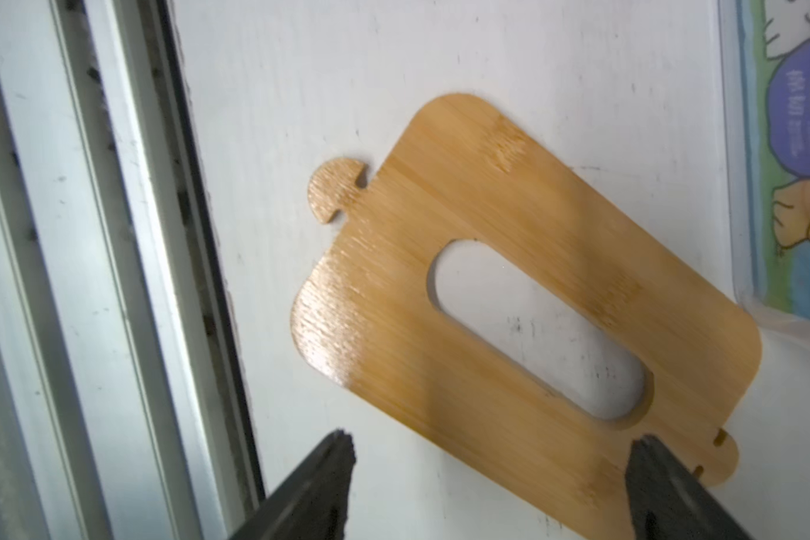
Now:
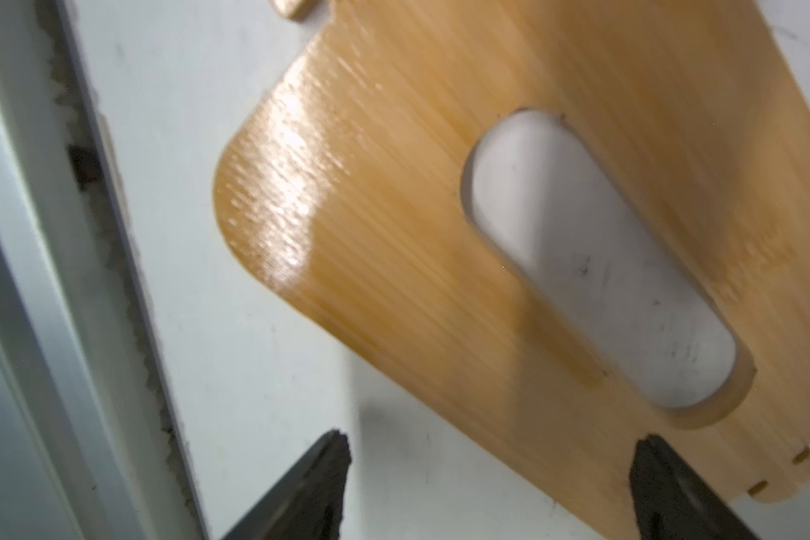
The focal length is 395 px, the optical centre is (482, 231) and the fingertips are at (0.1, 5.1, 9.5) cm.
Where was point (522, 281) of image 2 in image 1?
[479, 342]
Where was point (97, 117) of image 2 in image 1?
[226, 293]
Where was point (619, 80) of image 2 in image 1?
[501, 214]
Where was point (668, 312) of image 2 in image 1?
[583, 345]
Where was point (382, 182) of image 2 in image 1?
[383, 297]
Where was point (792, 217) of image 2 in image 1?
[630, 266]
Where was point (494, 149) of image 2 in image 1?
[443, 265]
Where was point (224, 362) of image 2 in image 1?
[296, 437]
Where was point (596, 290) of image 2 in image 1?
[529, 339]
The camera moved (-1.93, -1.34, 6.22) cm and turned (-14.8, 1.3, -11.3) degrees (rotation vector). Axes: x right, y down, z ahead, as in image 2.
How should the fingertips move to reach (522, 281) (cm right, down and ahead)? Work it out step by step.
In image 1: (479, 342)
Lens distortion: small
Without the rotation = (479, 342) rotated by (14.8, -1.3, 11.3) degrees = (459, 234)
Shift in x = 459 − 522 = -63 px
Pixels from centre = 459 − 482 = -23 px
Depth = (focal length × move right − pixels from centre × move ahead) / shift = (395 × (-1.93) − (-23) × 6.22) / (-63) = (-762.35 − (-143.06)) / (-63) = -619.29 / (-63) = 9.8 cm
Right of the camera = (x − centre x) × depth / focal length = (522 − 482) × 9.8 / 395 = 1.0 cm
Down from the camera = (y − centre y) × depth / focal length = (281 − 231) × 9.8 / 395 = 1.2 cm
From the fingertips = (right, down, depth) − fingertips = (1.0, 1.2, 9.8) − (0.1, 5.1, 9.5) = (0.9, -3.9, 0.3) cm
Is that point where the fingertips would close? no
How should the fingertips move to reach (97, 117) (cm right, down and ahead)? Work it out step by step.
In image 1: (226, 293)
Lens distortion: small
Without the rotation = (226, 293) rotated by (14.8, -1.3, 11.3) degrees = (213, 137)
Shift in x = 213 − 97 = 116 px
Pixels from centre = 213 − 482 = -269 px
Depth = (focal length × move right − pixels from centre × move ahead) / shift = (395 × (-1.93) − (-269) × 6.22) / 116 = (-762.35 − (-1673.18)) / 116 = 910.83 / 116 = 7.9 cm
Right of the camera ≈ -7.8 cm
Down from the camera ≈ -2.1 cm
From the fingertips = (right, down, depth) − fingertips = (-7.8, -2.1, 7.9) − (0.1, 5.1, 9.5) = (-7.9, -7.2, -1.6) cm
Is that point where the fingertips would close? no
